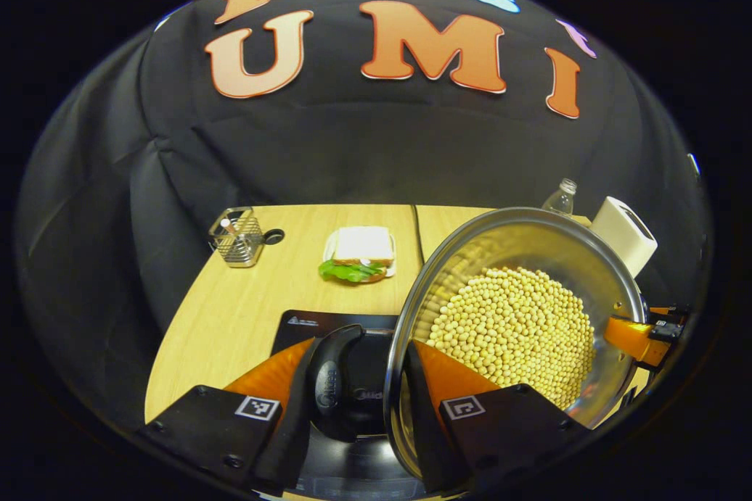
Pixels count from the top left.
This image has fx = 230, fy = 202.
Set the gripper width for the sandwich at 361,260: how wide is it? 10.9 cm
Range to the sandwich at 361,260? 37.9 cm
